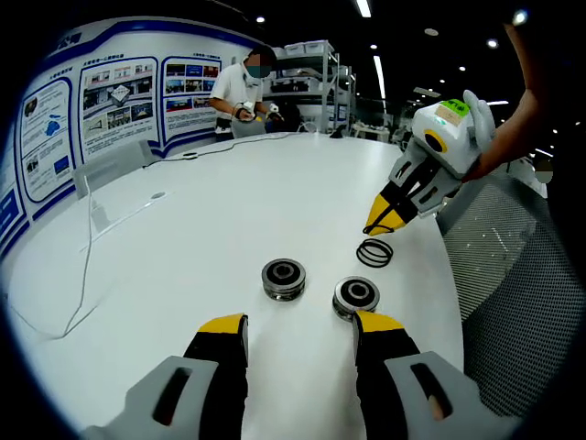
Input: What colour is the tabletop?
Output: White
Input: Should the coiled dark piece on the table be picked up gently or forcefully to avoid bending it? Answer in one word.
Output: Gently
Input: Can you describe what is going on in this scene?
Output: A gripper with yellow-tipped fingers is positioned over a white table holding two round metal parts and a dark coil, while another hand-held gripper reaches toward the coil. In the background, a person in a white top stands at the far side of the table near wall posters and a storage rack.
Input: What distance is the wheels at (x=283, y=278) from the camera at?
Output: 6.7 in
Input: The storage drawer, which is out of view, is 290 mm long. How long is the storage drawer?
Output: 290 mm
